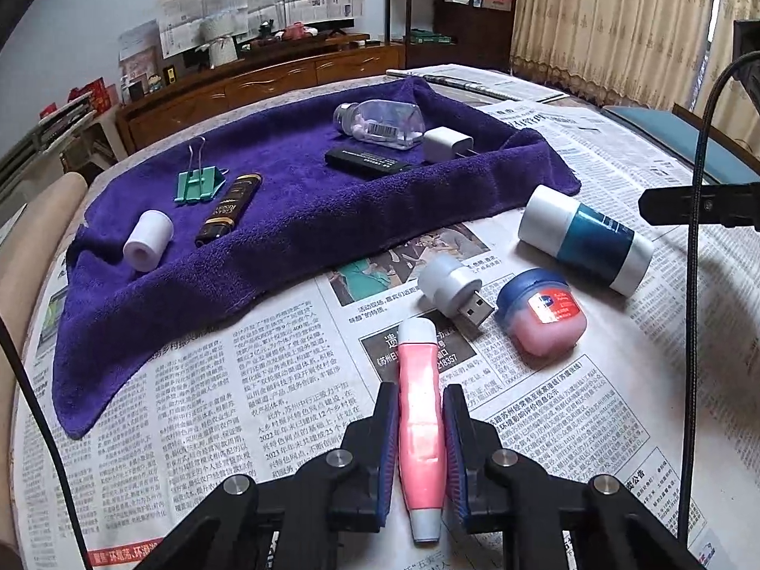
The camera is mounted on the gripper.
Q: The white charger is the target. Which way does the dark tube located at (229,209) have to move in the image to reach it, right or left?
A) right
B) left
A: A)
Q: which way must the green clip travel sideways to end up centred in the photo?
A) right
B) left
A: A)
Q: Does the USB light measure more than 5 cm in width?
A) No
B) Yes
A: A)
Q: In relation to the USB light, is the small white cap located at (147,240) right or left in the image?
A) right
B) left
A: B)
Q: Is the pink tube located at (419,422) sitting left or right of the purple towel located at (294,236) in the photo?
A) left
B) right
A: B)
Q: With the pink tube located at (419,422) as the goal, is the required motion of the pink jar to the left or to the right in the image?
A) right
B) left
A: B)
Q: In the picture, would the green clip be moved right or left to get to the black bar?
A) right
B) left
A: A)
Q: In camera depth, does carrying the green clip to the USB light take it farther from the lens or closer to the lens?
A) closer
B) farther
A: A)
